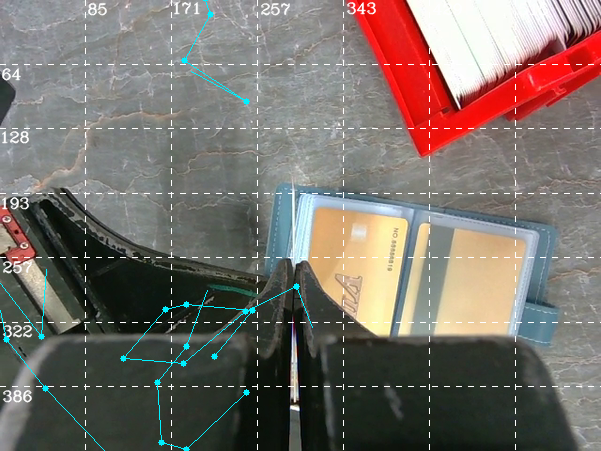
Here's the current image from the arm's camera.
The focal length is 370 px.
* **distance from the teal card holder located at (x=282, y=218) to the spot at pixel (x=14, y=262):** 5 inches
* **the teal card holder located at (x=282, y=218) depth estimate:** 9 inches
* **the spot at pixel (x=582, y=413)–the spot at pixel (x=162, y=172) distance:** 12 inches
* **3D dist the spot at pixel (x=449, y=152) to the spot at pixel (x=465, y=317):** 4 inches
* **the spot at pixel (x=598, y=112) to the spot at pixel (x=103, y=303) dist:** 10 inches
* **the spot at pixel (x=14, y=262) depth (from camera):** 5 inches
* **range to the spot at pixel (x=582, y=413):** 8 inches
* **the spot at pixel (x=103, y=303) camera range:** 6 inches
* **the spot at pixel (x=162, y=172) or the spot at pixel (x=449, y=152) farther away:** the spot at pixel (x=162, y=172)
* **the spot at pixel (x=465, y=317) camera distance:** 8 inches
